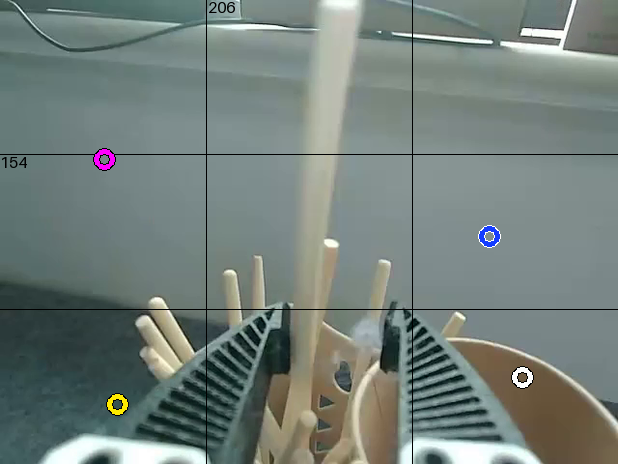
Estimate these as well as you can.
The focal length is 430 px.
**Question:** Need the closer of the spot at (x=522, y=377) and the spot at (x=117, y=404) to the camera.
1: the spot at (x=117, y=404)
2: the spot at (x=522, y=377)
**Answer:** 2

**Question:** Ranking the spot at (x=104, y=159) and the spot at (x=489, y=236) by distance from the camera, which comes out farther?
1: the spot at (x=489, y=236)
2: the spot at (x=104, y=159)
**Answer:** 2

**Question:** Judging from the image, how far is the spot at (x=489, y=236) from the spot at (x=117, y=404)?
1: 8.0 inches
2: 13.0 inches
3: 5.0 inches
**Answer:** 2

